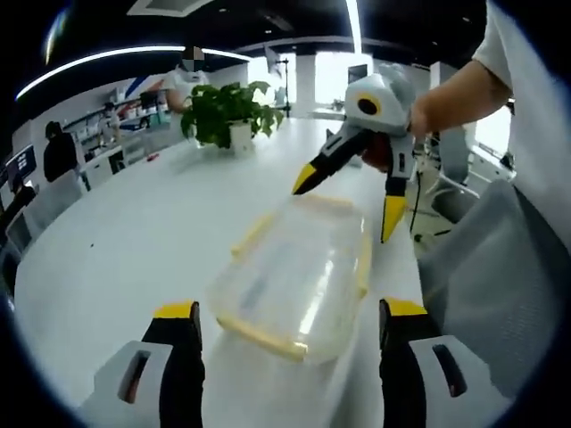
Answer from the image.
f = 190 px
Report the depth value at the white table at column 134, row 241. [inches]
10.3 in

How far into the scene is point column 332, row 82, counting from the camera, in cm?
426.5 cm

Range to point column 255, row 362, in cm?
13.4 cm

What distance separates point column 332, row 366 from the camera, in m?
0.129 m

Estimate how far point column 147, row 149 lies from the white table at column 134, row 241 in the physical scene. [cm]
273.6 cm

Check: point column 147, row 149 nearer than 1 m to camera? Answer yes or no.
no

